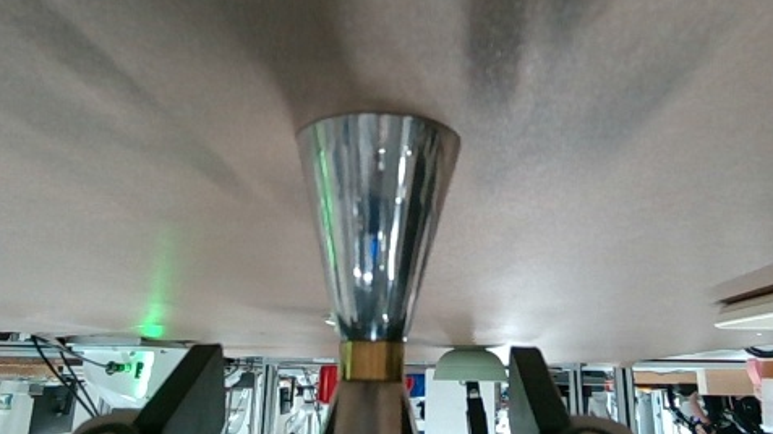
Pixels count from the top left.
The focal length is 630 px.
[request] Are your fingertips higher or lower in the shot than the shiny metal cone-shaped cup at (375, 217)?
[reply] The fingertips are lower in the shot.
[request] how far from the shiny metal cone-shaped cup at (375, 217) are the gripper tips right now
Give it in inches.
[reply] That's about 2.2 in.
